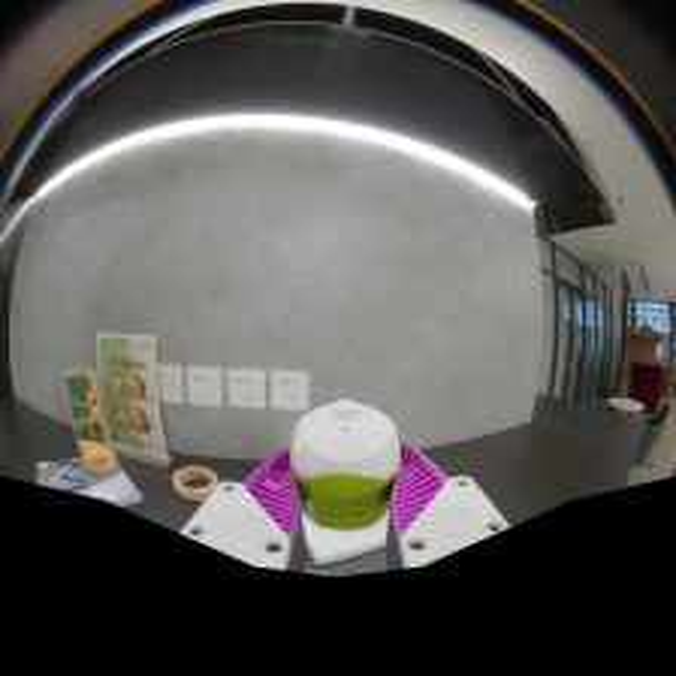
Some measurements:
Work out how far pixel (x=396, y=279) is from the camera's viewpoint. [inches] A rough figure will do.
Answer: 26 in.
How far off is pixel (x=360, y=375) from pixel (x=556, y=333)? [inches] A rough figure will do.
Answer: 174 in.
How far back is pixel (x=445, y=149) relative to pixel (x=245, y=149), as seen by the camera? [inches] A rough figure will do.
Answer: 4 in.
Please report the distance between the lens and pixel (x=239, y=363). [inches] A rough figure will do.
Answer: 23 in.
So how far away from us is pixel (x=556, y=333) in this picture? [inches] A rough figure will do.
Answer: 128 in.
